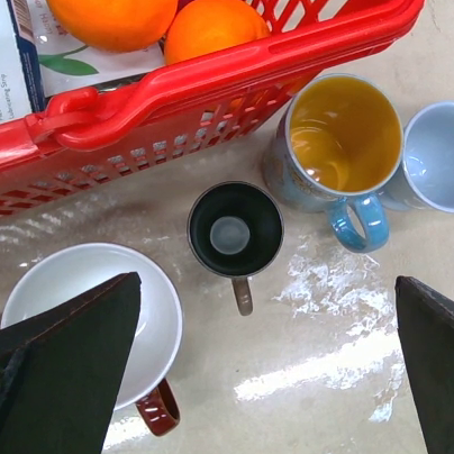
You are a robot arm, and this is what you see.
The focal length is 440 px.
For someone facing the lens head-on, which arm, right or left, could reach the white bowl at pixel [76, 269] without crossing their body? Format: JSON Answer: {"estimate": "right"}
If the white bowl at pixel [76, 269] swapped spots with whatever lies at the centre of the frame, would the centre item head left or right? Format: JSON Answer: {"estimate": "left"}
